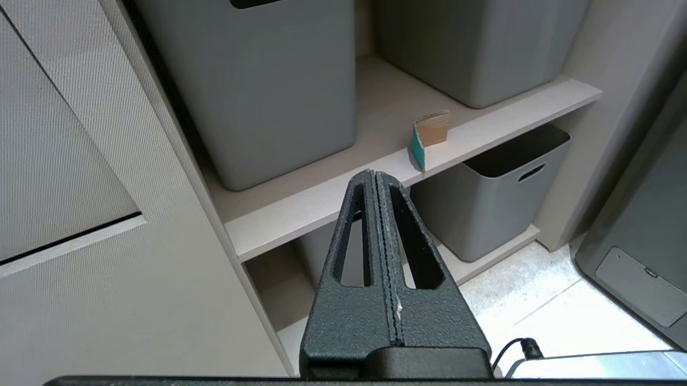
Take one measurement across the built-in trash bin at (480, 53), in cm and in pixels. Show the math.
Physical size ≈ 37.3 cm
Edge pixels: (382, 53), (567, 53)
Apparent size = 567 - 382 = 185 px
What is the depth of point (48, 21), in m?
0.22
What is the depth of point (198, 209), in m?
0.35
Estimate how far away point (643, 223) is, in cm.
67.2
